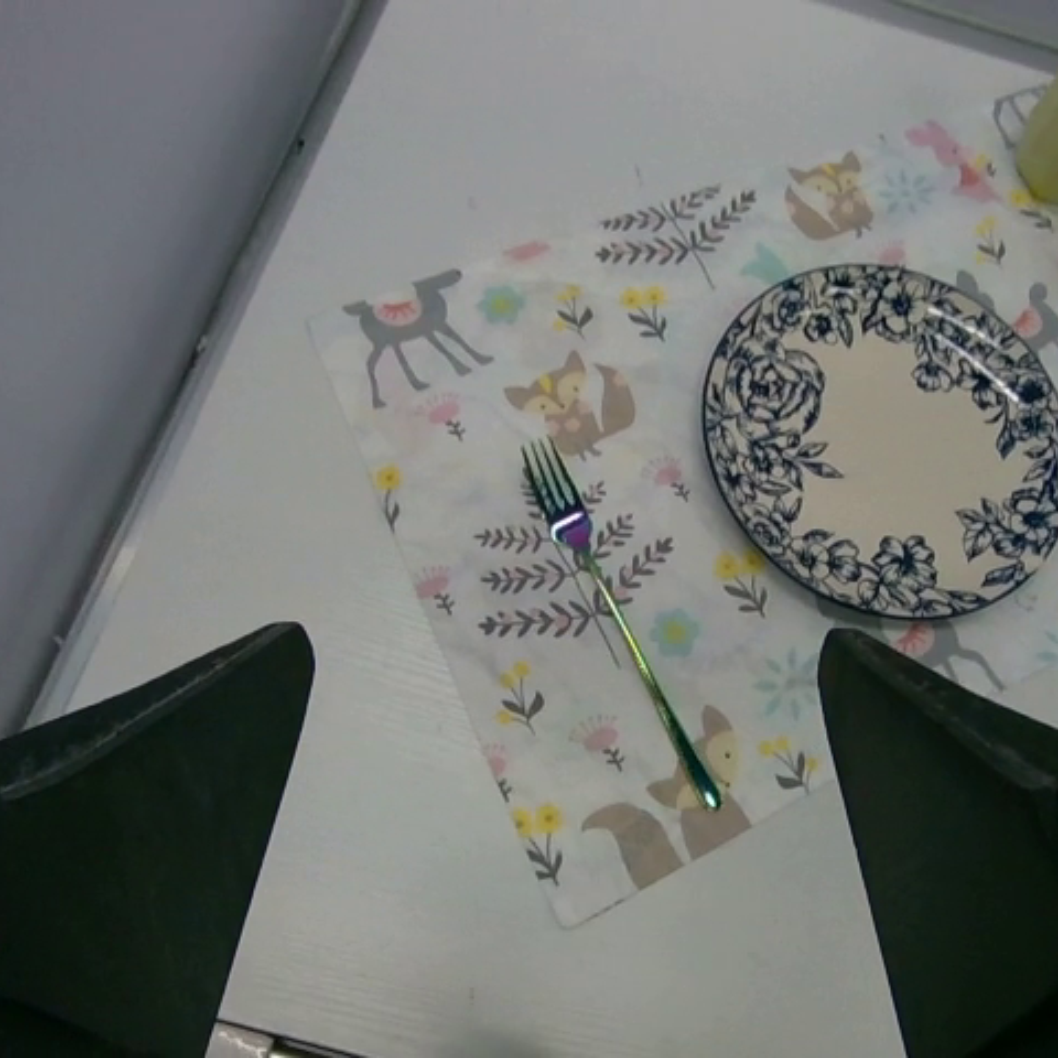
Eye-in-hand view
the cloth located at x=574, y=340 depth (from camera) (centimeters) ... 49.6
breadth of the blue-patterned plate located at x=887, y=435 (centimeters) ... 21.4
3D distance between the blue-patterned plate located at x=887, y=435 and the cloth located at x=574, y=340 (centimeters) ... 18.8
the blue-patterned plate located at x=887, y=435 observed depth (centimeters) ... 49.4
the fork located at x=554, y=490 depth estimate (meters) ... 0.463
